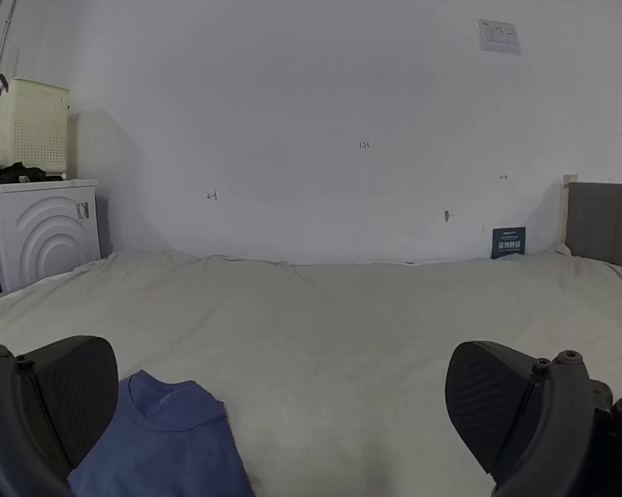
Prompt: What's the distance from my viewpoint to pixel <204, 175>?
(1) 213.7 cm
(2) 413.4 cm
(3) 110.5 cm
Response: 3

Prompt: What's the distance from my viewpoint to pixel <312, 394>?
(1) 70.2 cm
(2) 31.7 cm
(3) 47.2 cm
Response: 3

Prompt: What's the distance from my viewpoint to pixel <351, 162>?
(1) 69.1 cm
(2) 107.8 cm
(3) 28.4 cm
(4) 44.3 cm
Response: 2

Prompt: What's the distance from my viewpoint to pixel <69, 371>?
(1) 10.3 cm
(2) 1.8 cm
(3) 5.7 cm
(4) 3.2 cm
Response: 3

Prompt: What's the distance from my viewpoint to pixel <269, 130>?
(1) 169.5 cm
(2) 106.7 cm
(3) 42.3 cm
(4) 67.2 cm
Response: 2

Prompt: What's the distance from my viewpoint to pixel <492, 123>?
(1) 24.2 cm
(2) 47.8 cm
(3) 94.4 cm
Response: 3

